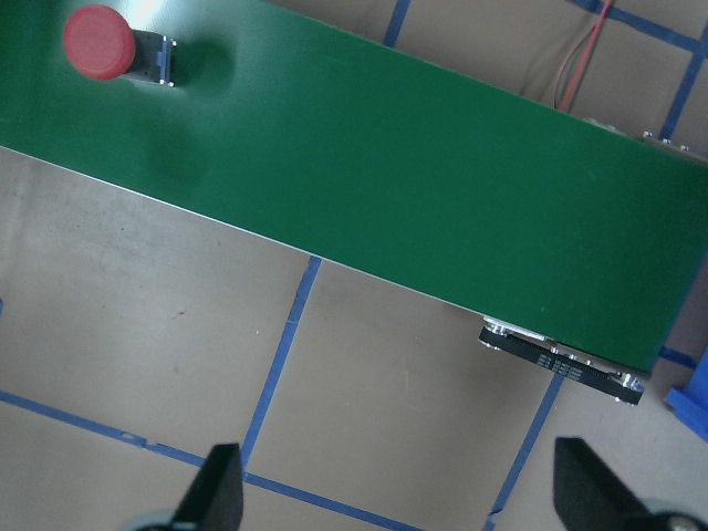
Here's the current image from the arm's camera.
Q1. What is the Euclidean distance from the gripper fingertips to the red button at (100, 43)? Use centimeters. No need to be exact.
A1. 27

